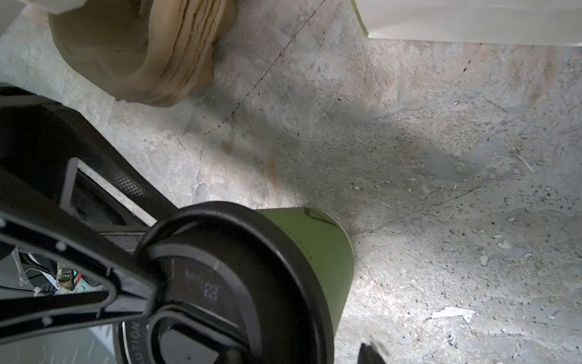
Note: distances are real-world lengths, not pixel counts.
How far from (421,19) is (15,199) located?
0.565 ft

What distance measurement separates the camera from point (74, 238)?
0.09m

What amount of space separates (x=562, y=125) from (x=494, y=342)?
11.6 centimetres

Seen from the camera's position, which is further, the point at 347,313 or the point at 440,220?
the point at 347,313

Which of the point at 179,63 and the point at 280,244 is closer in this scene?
the point at 280,244

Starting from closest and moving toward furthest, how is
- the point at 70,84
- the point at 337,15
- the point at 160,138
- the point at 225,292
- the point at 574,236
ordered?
the point at 225,292 → the point at 574,236 → the point at 337,15 → the point at 160,138 → the point at 70,84

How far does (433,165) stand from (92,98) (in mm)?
304

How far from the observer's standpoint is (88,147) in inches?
5.36

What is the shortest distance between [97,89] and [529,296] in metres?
0.36

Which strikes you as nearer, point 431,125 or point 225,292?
point 225,292

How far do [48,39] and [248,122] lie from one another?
0.25 meters

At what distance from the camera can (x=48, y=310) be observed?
3.87 inches

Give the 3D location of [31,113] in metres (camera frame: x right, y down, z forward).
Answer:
(-0.106, -0.026, 0.128)

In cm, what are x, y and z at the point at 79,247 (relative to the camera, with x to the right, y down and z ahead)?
(-6.4, 1.9, 9.3)

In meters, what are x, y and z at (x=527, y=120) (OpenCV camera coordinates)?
(0.125, -0.030, 0.159)

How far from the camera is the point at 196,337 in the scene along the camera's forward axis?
9.8 centimetres

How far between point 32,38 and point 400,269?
415mm

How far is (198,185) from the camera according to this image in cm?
24.9

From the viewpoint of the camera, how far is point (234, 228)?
0.344 ft

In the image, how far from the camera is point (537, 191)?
158mm

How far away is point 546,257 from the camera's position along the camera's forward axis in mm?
158

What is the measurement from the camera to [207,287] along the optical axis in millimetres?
96

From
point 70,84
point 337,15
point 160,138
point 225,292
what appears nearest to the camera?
point 225,292
